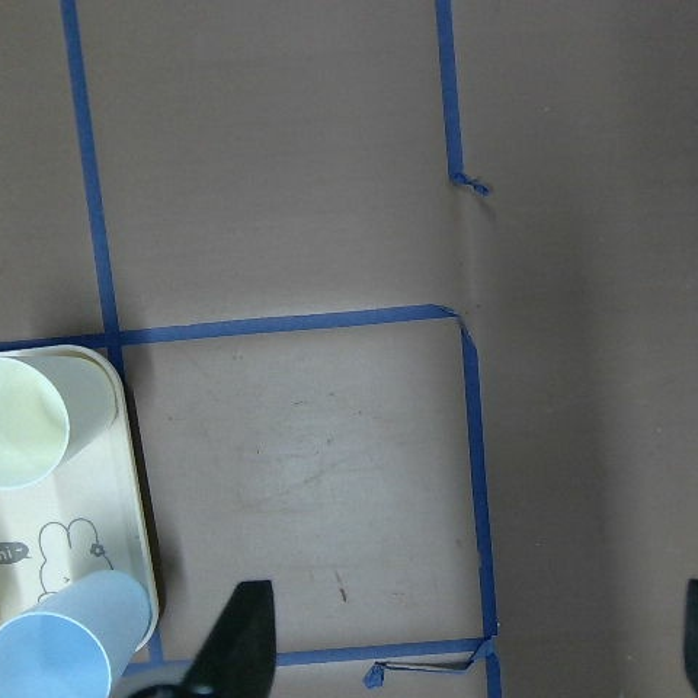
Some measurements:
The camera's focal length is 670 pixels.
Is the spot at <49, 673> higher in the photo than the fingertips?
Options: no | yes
no
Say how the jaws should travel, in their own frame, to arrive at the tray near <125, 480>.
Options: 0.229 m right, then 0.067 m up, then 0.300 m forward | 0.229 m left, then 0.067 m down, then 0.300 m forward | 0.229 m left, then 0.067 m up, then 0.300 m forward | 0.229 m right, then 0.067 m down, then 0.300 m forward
0.229 m left, then 0.067 m down, then 0.300 m forward
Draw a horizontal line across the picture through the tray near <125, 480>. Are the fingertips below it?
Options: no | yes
yes
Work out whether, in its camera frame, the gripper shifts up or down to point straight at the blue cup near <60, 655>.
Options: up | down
down
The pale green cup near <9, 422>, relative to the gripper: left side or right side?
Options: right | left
left
